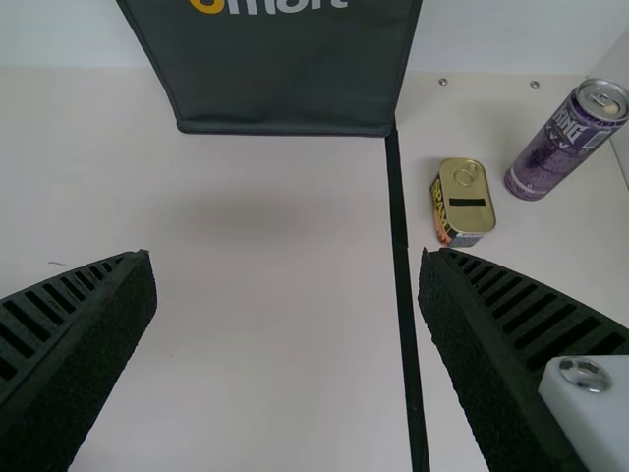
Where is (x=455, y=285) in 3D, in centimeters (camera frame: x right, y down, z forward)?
(3.4, 1.2, 9.3)

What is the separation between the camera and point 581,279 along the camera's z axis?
1.501 ft

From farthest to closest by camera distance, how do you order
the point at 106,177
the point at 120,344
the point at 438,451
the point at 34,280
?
the point at 106,177
the point at 34,280
the point at 438,451
the point at 120,344

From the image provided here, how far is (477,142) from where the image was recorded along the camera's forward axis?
1.770 feet

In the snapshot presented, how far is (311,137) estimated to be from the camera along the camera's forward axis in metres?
0.537

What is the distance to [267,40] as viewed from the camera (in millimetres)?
403

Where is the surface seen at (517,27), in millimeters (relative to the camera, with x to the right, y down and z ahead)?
(278, -287, 526)

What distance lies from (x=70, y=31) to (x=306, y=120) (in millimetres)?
356

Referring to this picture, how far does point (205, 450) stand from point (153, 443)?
5.3cm

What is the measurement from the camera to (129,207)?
0.487 metres

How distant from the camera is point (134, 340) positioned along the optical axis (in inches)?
3.94

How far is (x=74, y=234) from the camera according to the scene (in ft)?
1.547

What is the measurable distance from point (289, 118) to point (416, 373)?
35.4 centimetres

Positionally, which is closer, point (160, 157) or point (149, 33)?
point (149, 33)

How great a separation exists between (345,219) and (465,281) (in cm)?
39.1

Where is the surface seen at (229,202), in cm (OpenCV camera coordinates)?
(-10.9, -4.3, 49.3)

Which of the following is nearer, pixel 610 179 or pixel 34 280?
pixel 34 280

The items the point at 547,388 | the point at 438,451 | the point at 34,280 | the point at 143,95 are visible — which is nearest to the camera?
the point at 547,388

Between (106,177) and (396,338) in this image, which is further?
(106,177)

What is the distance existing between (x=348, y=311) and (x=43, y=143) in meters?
0.474

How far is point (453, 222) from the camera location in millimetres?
434

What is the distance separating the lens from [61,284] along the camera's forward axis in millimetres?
90

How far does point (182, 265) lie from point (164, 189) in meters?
0.111
